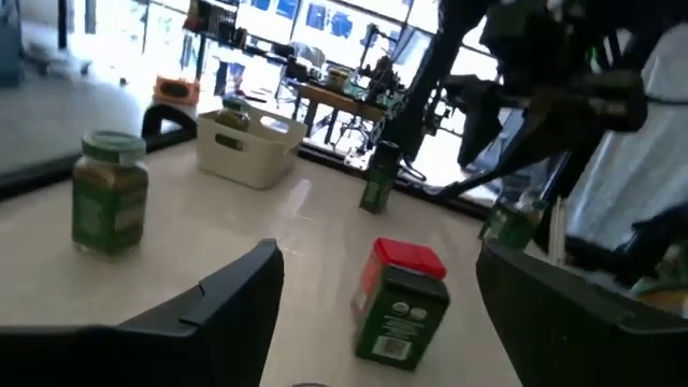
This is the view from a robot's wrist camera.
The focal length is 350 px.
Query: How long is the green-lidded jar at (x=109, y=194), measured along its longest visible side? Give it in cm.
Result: Around 12.3 centimeters, longest side.
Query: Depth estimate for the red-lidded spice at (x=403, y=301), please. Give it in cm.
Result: The red-lidded spice at (x=403, y=301) sits about 30.5 centimeters away.
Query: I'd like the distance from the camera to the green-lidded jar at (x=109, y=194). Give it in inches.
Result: 12.8 inches, roughly.
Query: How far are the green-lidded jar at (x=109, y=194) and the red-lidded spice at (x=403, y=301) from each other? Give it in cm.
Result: Around 29.0 centimeters.
